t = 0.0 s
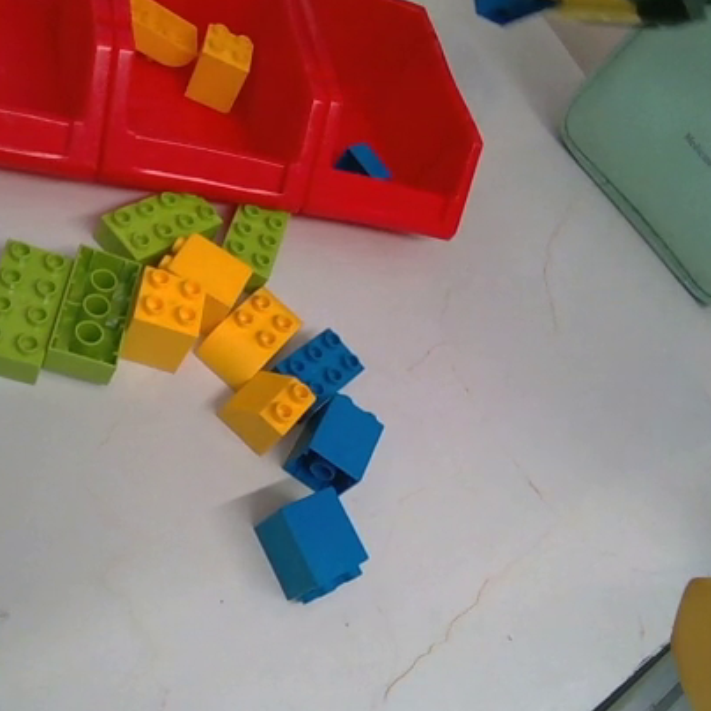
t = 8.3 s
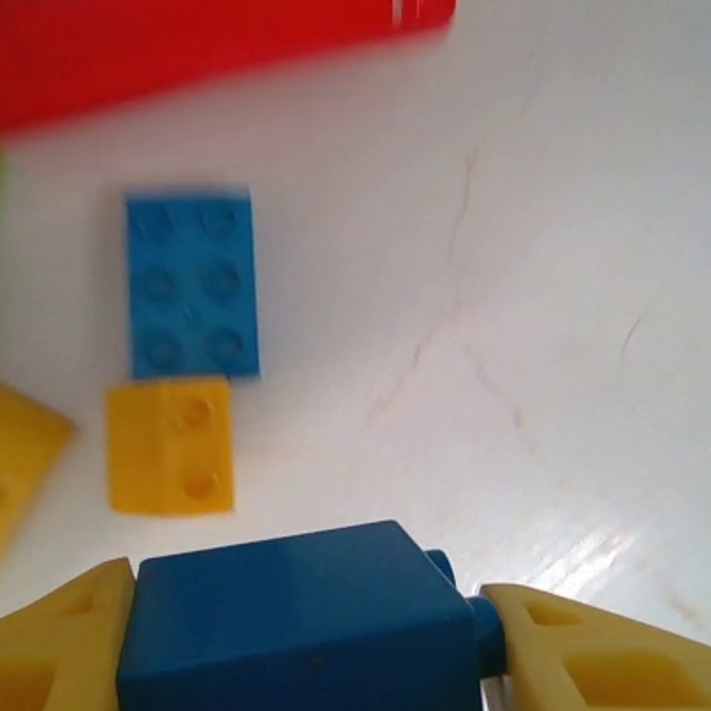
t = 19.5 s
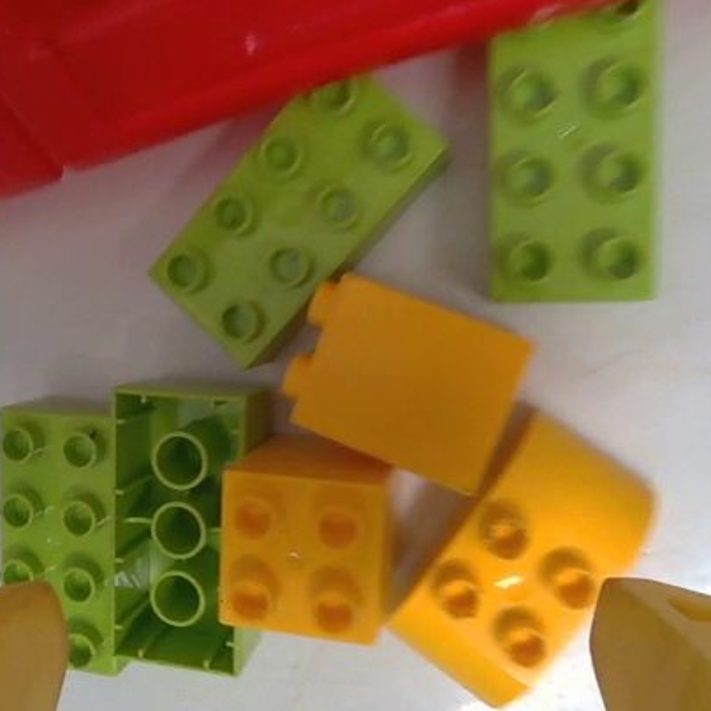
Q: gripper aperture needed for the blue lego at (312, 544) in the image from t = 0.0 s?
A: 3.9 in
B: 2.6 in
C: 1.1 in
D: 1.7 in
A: D
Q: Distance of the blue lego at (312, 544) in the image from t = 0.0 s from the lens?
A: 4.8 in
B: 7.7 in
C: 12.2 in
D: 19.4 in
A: C
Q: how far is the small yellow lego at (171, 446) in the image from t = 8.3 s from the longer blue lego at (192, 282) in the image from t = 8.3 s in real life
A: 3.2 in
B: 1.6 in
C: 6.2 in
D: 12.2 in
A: B
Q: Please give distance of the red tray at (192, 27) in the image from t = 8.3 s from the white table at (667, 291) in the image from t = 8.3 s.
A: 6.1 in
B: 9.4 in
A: A
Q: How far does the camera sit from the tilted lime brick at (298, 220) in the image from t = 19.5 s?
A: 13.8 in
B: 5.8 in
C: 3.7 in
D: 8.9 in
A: B
